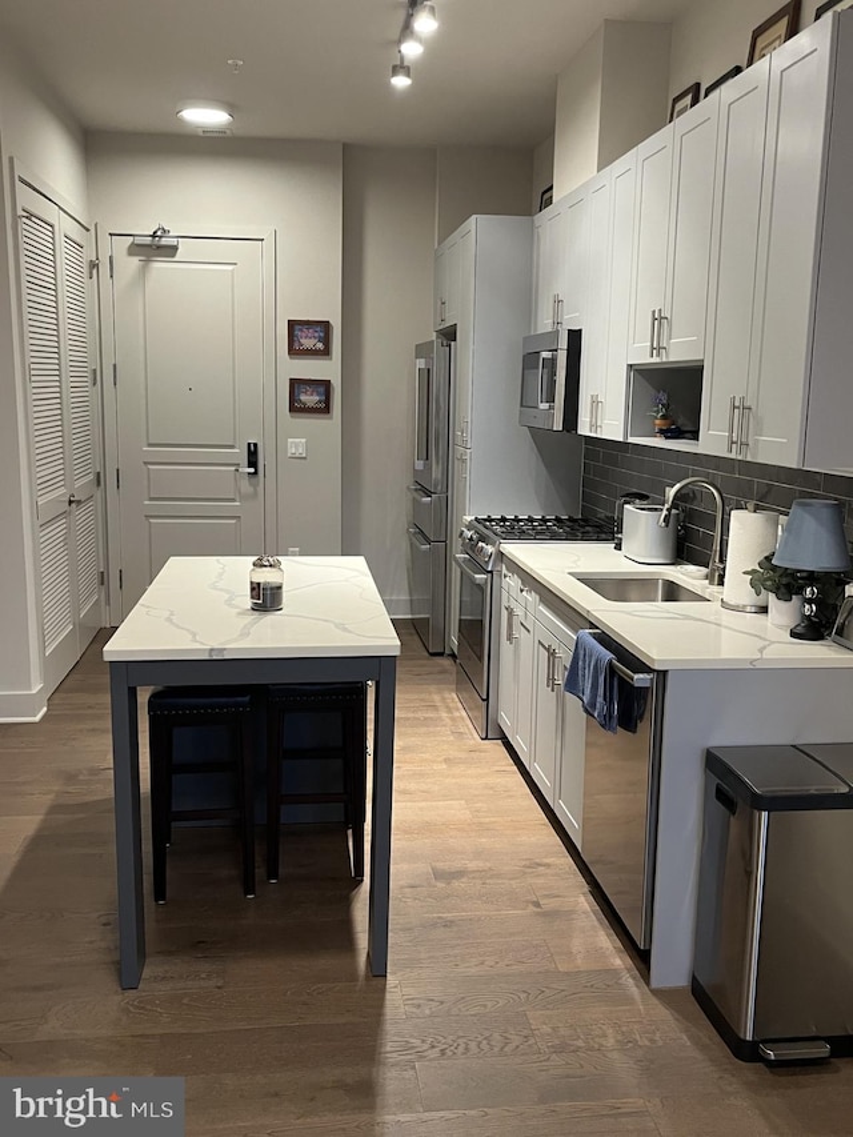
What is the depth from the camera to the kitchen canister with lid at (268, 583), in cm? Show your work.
Edge pixels: (266, 555), (266, 612)
Physical size parallel to the image plane ≈ 16.1 cm
Size in the image = 612 - 555 = 57 px
Focal length ≈ 1040 px
Distance = focal length * physical size / size in the image = 1040 * 16.1 / 57 = 293.8 cm
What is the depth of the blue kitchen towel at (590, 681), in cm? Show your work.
Edge pixels: (581, 630), (614, 732)
Physical size parallel to the image plane ≈ 29.3 cm
Size in the image = sqrt((614 - 581)^2 + (732 - 630)^2) = 107 px
Distance = focal length * physical size / size in the image = 1040 * 29.3 / 107 = 284.8 cm
